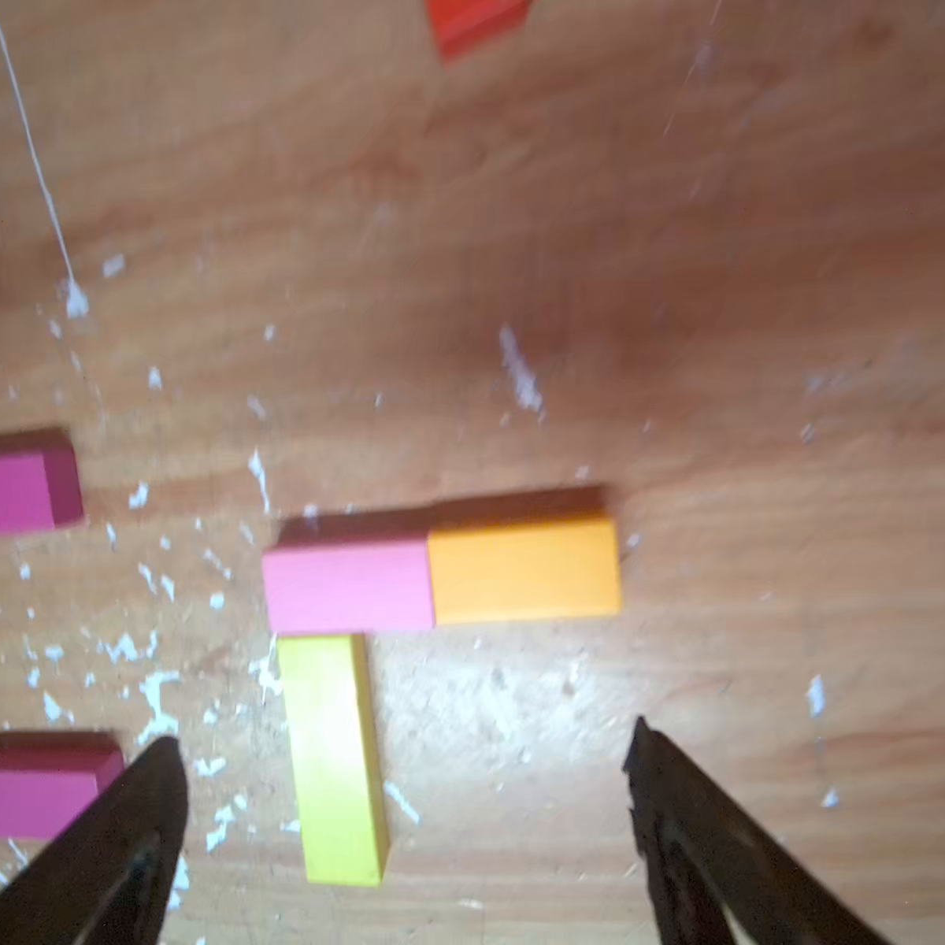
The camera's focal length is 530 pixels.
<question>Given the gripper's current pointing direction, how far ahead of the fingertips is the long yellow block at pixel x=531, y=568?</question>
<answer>79 mm</answer>
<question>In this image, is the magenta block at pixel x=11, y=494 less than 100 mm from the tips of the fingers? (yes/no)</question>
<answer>No</answer>
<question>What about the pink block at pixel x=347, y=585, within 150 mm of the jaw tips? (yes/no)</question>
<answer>Yes</answer>
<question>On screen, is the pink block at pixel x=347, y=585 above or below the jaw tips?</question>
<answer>Above</answer>
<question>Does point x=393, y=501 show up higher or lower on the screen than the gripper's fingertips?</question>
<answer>Higher</answer>
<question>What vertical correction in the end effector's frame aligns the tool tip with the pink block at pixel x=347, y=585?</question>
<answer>Down: 30 mm</answer>
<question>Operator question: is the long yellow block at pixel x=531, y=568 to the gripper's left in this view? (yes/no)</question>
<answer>No</answer>
